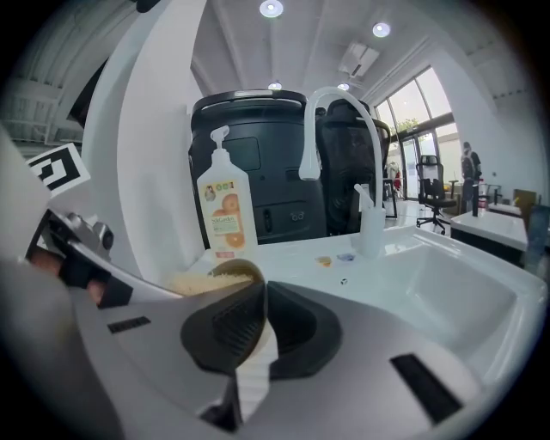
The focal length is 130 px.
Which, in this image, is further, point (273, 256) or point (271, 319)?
point (273, 256)

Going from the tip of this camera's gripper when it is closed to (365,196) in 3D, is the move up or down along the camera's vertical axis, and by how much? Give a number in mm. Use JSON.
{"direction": "up", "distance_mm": 101}

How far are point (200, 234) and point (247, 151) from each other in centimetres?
32.6

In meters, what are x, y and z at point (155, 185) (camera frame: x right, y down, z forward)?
(-0.253, -0.075, 0.224)

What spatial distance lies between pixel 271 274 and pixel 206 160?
0.43 meters

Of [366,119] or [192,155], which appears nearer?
[366,119]

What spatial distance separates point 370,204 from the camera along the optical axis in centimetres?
24.9

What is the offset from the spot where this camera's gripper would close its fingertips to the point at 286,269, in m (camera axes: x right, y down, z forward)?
(0.042, 0.059, 0.171)

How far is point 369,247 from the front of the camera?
259 millimetres

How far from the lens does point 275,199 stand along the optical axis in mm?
466

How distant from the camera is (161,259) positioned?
0.23m

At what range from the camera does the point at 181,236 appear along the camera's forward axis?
30.4 centimetres

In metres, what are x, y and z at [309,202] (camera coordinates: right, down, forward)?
(0.152, -0.066, 0.494)

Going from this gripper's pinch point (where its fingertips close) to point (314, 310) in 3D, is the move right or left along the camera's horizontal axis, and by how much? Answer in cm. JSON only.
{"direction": "right", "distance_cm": 3.2}

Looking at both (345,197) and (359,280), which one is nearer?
(359,280)

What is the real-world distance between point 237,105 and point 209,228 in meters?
0.45

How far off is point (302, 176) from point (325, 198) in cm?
62.6

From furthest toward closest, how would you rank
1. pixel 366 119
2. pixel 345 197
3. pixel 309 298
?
pixel 345 197 → pixel 366 119 → pixel 309 298

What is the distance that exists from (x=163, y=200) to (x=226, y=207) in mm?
168

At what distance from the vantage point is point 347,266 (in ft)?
0.84

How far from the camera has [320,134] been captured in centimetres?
57.4

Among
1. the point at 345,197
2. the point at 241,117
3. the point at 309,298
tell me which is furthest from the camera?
the point at 345,197

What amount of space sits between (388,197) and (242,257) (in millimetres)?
3748

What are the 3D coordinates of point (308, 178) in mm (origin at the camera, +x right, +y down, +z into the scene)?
(50, -56, 168)

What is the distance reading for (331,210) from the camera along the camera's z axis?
72.2 centimetres

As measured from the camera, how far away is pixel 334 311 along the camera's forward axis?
62 millimetres

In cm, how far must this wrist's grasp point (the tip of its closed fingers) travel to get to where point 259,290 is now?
1.3
